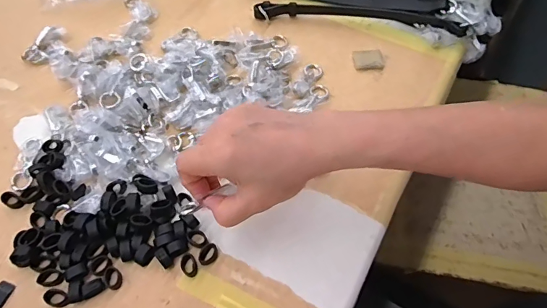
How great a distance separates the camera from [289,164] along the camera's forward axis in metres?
0.320

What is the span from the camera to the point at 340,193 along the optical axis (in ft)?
1.428

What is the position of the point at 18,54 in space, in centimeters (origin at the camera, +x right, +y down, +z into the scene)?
(-32.5, -12.7, 52.6)

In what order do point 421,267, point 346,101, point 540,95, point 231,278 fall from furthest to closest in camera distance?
point 540,95 > point 421,267 > point 346,101 > point 231,278

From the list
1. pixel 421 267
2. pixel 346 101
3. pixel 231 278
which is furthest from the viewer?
pixel 421 267

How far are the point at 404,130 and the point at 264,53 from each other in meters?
0.252

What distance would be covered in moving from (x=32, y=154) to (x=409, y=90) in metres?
0.434

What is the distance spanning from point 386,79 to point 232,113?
0.829ft

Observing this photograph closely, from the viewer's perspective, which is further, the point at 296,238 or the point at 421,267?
the point at 421,267

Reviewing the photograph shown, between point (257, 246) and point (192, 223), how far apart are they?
0.221ft

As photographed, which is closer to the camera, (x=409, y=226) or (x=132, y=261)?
(x=132, y=261)

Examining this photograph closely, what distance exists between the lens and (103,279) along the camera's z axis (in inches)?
14.91

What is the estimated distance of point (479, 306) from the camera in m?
1.144

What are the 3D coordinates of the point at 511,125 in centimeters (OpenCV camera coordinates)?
(17.6, -2.1, 30.5)

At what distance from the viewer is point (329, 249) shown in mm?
403

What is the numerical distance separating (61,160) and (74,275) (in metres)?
0.123

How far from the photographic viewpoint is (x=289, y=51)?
20.23 inches

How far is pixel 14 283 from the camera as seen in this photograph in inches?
14.90

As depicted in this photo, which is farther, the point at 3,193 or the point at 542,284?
the point at 542,284

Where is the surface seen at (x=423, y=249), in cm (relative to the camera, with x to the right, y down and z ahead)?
(31.2, 19.9, 85.6)

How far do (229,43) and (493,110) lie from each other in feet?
1.047

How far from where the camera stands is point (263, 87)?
1.554ft

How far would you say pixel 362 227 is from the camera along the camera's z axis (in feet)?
1.344
